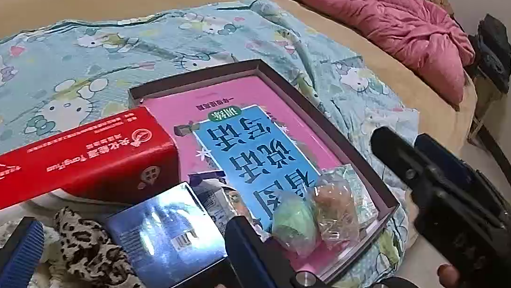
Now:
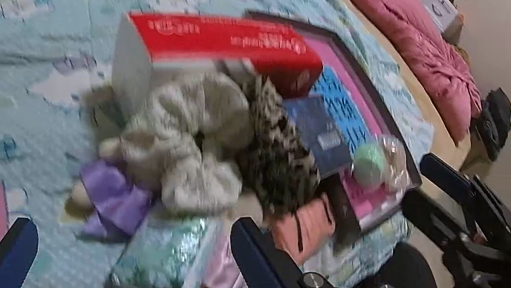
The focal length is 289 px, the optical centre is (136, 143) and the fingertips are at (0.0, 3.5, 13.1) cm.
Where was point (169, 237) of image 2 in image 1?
out of view
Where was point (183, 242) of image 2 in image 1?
out of view
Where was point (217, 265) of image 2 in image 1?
out of view
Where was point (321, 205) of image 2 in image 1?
out of view
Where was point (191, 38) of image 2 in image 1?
[10, 180]
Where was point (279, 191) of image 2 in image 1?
out of view
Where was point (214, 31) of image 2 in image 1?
[34, 163]
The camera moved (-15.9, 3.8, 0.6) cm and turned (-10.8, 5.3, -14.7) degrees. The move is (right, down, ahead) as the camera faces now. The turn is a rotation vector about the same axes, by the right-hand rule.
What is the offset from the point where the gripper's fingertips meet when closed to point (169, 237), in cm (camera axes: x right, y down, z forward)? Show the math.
In image 1: out of view, so can't triangulate
Estimated depth ~ 16.4 cm
Right of the camera ~ 1.9 cm
Down from the camera ~ 5.5 cm
From the fingertips = (right, down, depth) - fingertips = (1.9, 5.5, 16.4) - (0.0, 3.5, 13.1) = (1.9, 2.0, 3.3) cm
Would closing now pinch that exact spot? no
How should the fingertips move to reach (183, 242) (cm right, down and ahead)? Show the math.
In image 1: out of view, so can't triangulate
Estimated depth ~ 15.9 cm
Right of the camera ~ 2.7 cm
Down from the camera ~ 5.7 cm
From the fingertips = (right, down, depth) - fingertips = (2.7, 5.7, 15.9) - (0.0, 3.5, 13.1) = (2.7, 2.2, 2.8) cm
Would closing now pinch that exact spot? no
